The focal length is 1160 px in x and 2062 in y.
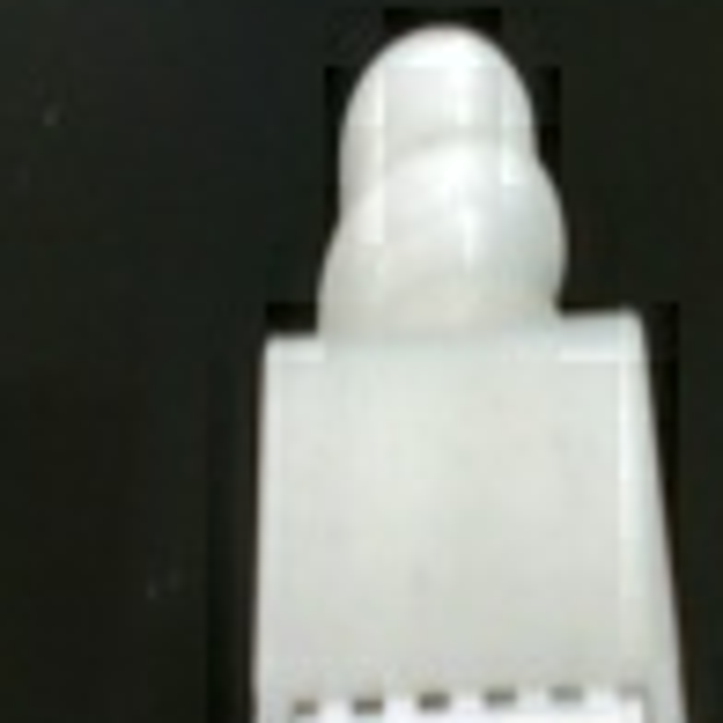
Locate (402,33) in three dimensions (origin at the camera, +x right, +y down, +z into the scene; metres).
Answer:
(0.005, -0.024, 0.155)

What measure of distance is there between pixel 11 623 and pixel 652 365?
7.3cm

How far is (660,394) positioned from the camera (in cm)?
12.9

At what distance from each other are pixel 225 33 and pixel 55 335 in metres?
0.034

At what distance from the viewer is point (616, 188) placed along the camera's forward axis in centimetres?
14.0

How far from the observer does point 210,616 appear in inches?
4.96

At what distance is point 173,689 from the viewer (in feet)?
0.404

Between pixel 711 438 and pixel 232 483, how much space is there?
53 mm

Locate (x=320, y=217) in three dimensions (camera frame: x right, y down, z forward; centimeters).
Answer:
(-0.5, -1.0, 14.5)

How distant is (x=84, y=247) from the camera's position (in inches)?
5.84

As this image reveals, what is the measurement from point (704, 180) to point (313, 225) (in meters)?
0.047

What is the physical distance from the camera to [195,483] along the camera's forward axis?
133mm

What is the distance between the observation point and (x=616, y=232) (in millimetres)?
138

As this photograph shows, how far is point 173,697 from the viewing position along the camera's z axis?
12.3 centimetres

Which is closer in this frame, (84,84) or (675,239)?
(675,239)

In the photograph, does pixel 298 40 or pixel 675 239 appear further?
pixel 298 40

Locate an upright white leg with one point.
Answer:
[475,616]
